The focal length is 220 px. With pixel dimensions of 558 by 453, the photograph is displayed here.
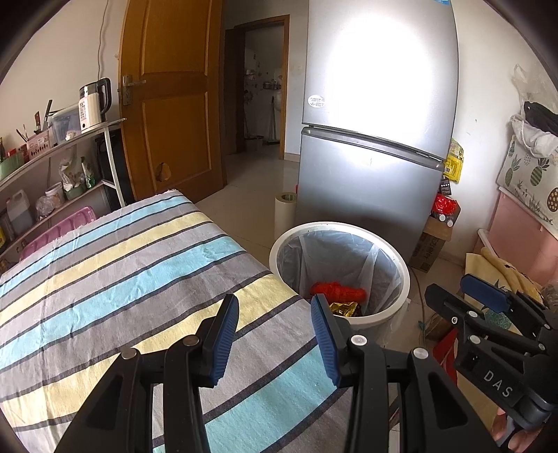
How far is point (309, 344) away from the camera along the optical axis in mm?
182

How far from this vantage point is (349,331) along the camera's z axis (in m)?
0.09

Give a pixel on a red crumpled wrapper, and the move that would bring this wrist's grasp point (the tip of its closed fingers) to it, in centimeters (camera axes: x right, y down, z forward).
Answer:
(340, 291), offset (12.8, 6.1, 28.3)

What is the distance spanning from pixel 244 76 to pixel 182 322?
3.46 meters

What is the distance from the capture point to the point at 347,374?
0.208ft

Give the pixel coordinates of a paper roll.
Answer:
(285, 214)

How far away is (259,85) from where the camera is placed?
2.77 metres

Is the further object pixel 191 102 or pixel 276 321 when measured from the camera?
pixel 191 102

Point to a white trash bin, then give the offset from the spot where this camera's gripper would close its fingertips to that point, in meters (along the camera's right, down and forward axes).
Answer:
[398,258], offset (0.221, -0.009, 0.215)

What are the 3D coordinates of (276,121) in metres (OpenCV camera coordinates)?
(-0.001, -2.077, 3.234)

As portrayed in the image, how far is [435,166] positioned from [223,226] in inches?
44.31

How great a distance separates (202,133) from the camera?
1298 mm

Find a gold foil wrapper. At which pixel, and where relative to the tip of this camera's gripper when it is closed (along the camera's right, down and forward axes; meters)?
(344,308), offset (0.133, 0.093, 0.266)

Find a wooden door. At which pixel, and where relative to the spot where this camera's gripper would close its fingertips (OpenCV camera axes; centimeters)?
[171, 97], offset (-63.3, -91.4, 82.3)

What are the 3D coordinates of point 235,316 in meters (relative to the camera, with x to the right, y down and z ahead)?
(-0.023, 0.040, 0.111)

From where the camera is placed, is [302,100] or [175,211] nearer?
[175,211]

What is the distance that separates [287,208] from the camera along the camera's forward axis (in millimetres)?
994

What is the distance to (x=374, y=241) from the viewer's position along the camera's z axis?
0.40 metres

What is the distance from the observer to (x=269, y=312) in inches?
8.32

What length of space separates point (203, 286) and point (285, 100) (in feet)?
8.32

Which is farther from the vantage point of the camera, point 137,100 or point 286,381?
point 137,100

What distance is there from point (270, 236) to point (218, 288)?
0.97 m

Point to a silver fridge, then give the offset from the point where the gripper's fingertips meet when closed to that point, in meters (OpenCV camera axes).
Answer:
[377,139], offset (0.299, -0.345, 0.403)
